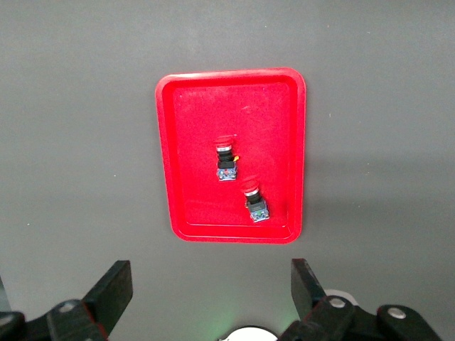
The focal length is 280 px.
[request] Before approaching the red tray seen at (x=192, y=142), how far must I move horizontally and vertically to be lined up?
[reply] left by 6.4 centimeters, then up by 9.0 centimeters
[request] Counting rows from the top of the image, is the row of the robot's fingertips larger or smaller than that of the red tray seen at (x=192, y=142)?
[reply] larger
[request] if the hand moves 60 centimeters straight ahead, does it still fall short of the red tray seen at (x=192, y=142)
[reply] no
